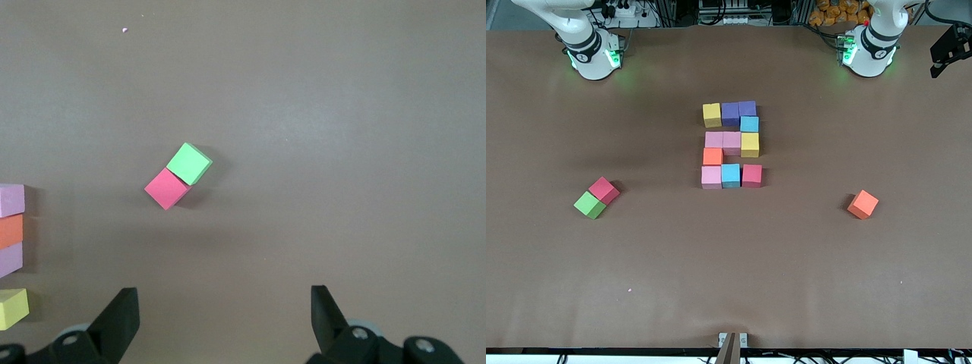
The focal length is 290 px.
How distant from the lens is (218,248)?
0.631m

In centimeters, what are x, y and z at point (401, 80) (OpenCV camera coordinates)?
(31.4, -20.7, 58.4)

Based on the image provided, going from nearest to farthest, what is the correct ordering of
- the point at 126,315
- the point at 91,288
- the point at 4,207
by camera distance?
the point at 126,315 → the point at 4,207 → the point at 91,288

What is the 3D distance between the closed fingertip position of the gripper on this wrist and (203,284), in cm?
51.0

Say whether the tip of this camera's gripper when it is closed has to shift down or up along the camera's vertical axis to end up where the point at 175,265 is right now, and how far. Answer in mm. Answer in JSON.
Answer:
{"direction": "down", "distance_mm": 120}

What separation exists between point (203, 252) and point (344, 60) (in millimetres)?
491

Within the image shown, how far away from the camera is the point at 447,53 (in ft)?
1.890

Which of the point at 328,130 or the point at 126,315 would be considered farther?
the point at 328,130

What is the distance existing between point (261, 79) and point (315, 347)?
0.593m

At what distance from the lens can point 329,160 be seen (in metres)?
0.605

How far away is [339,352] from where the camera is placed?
3.70 inches

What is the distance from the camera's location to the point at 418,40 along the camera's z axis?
1.887ft

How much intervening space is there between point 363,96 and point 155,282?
1.932ft

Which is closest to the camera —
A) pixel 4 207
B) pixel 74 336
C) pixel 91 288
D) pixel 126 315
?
pixel 74 336

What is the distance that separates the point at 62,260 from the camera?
2.107 feet

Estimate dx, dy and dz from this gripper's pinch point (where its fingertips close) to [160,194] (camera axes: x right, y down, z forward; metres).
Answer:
(-0.149, -0.038, 0.395)

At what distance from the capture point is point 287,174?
61.0cm

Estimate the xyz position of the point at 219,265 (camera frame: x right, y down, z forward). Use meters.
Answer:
(-0.056, 0.179, 0.635)

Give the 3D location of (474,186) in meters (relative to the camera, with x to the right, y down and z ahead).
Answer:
(0.476, 0.008, 0.603)

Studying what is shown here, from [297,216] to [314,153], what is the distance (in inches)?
5.35

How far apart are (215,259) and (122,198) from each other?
239 millimetres

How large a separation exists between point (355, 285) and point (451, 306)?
21.6cm

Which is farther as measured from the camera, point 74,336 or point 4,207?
point 4,207

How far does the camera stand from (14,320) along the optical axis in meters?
0.610

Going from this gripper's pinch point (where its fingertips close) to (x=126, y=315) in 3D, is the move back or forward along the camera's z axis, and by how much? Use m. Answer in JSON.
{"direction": "back", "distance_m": 0.030}

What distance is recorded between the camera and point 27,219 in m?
0.634
